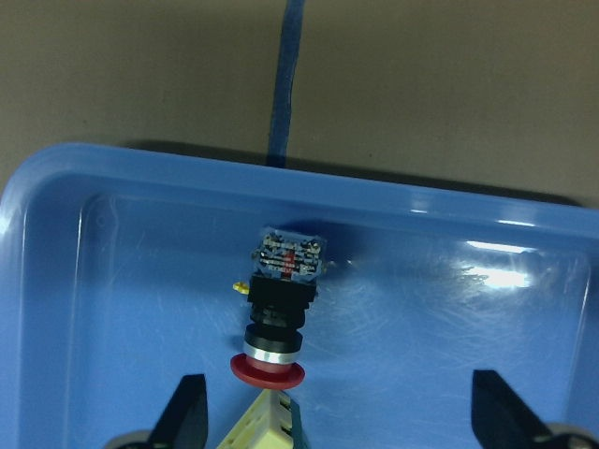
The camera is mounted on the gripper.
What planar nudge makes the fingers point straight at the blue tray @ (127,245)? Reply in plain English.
Pointing the fingers straight at the blue tray calls for a shift of 106 mm left and 39 mm up.
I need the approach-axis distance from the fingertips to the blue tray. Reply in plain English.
The remaining forward travel before the fingers are even with the blue tray is 75 mm.
